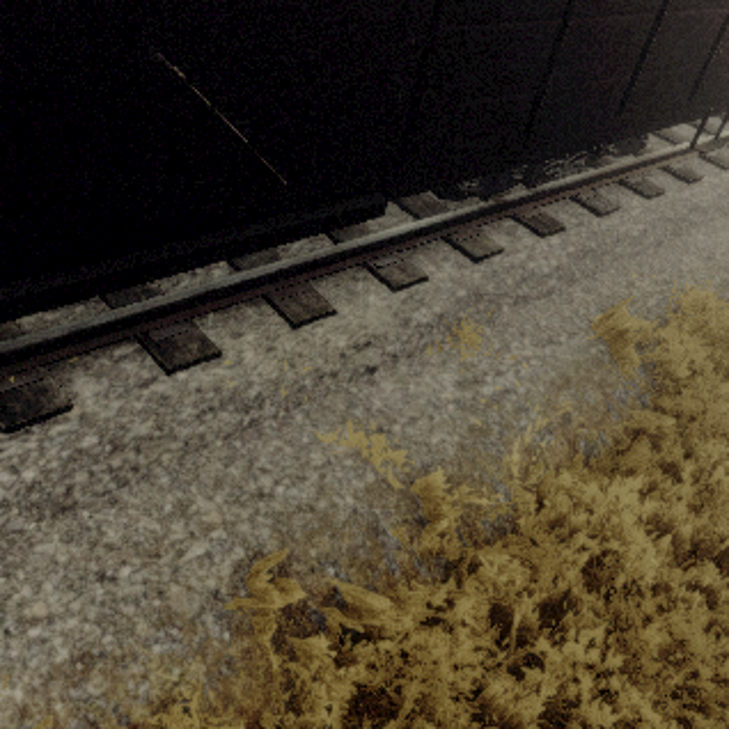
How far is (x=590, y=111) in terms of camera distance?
591 centimetres

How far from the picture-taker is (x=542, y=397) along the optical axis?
577cm

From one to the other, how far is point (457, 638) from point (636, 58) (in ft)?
15.5

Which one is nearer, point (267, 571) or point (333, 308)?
point (267, 571)

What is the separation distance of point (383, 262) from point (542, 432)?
1.96 metres

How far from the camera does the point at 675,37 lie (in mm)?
6104

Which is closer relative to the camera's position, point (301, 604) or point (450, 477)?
point (301, 604)

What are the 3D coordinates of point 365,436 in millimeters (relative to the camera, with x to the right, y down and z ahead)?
(11, 475, 5022)

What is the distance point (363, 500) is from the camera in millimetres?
4685

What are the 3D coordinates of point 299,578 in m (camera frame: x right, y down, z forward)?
(-0.37, 1.20, 4.27)

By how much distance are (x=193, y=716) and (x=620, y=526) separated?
3009mm

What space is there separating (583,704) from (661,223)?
582 centimetres

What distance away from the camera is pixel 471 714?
4128mm

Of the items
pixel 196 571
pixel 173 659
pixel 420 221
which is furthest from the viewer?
pixel 420 221

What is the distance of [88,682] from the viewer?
3.62 m

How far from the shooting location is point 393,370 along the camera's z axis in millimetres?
5601

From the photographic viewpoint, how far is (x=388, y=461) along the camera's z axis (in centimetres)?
492

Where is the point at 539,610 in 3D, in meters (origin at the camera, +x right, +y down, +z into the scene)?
(1.11, 1.54, 4.74)

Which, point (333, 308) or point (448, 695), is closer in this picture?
point (448, 695)

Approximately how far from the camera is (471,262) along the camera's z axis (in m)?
6.70

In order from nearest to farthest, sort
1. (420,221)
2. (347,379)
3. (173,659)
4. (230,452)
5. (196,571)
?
(173,659) < (196,571) < (230,452) < (347,379) < (420,221)

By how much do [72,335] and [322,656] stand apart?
2494mm

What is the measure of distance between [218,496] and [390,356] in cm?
183
